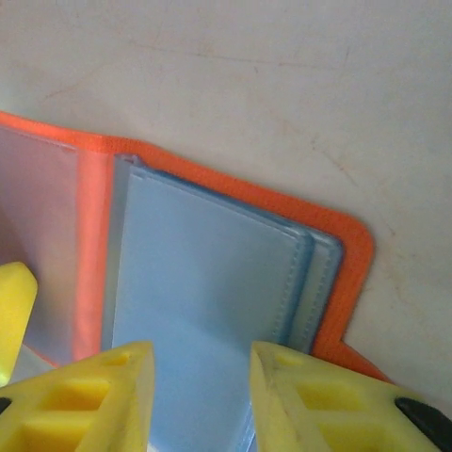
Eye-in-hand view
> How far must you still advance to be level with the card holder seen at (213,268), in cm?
For the fingertips to be even with the card holder seen at (213,268), the arm must advance 1.5cm.
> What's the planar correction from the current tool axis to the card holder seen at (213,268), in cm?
Lining up the fingers on the card holder seen at (213,268) means moving them 0.3cm to the right and 1.7cm up.
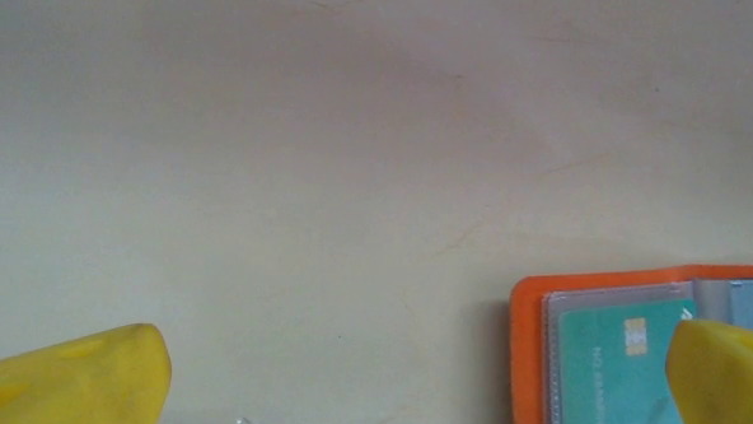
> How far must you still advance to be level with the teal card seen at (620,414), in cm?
For the fingertips to be even with the teal card seen at (620,414), the arm must advance 3.4cm.
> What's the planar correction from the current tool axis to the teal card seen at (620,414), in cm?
Lining up the fingers on the teal card seen at (620,414) means moving them 6.3cm to the right and 6.3cm down.
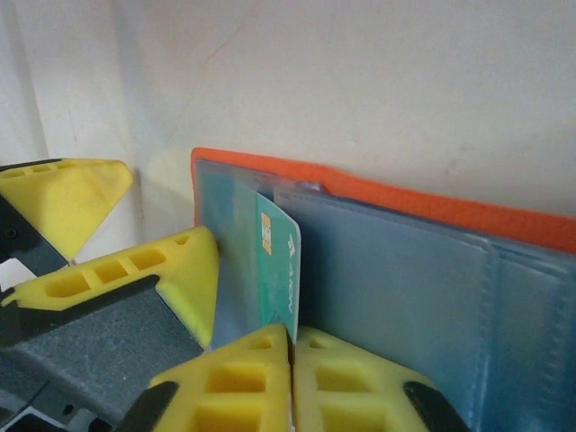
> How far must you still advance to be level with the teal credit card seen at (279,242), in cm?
For the fingertips to be even with the teal credit card seen at (279,242), the arm must advance 1.4cm.
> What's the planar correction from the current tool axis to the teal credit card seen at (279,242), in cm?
Lining up the fingers on the teal credit card seen at (279,242) means moving them 0.3cm to the left and 2.3cm up.
